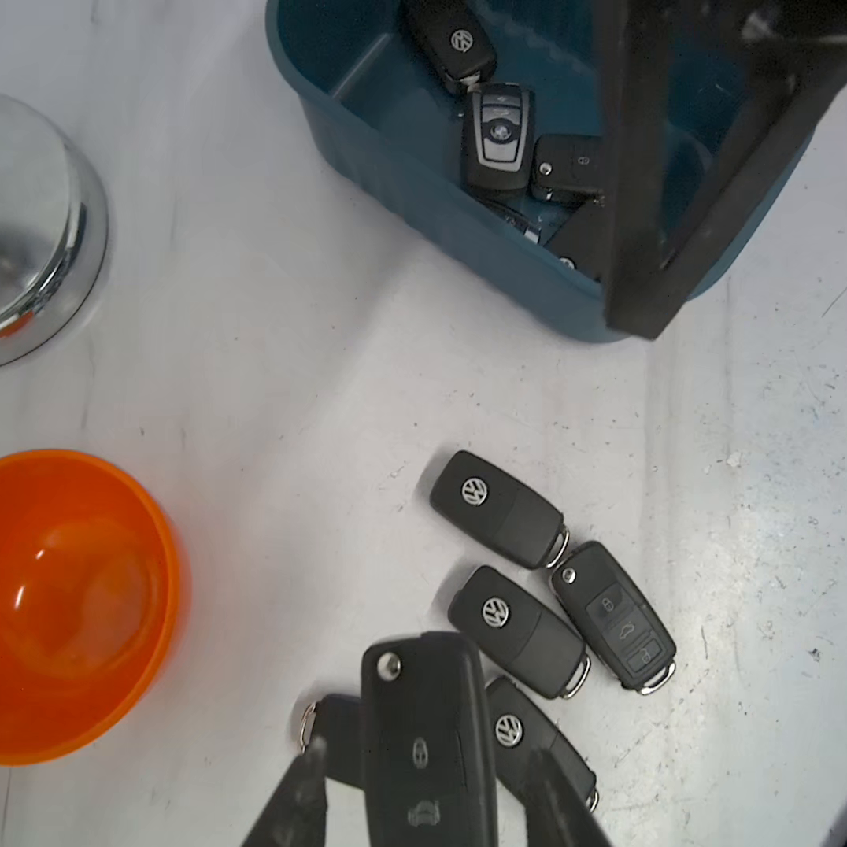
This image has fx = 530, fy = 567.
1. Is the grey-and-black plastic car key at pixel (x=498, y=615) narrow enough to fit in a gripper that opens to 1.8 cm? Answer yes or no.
no
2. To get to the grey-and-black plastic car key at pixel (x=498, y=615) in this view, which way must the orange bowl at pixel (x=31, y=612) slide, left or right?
right
